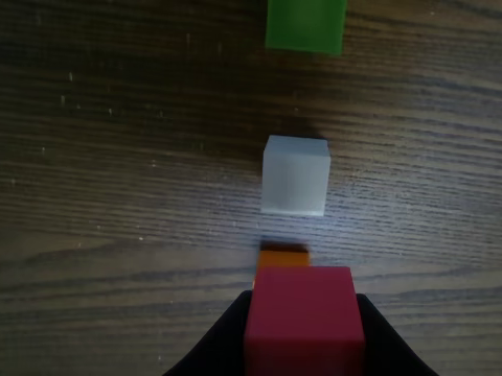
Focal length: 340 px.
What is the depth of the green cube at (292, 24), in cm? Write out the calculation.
Real size ≈ 2.6 cm
Endpoints: (265, 23), (344, 27)
Apparent size = √((344 - 265)² + (27 - 23)²) = 79 px
Distance = focal length × real size / apparent size = 340 × 2.6 / 79 = 11.2 cm
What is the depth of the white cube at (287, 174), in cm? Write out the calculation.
Real size ≈ 2.5 cm
Endpoints: (262, 173), (327, 178)
Apparent size = √((327 - 262)² + (178 - 173)²) = 65 px
Distance = focal length × real size / apparent size = 340 × 2.5 / 65 = 13.1 cm
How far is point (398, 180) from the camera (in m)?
0.162
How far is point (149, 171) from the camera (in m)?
0.161
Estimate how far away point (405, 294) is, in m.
0.187
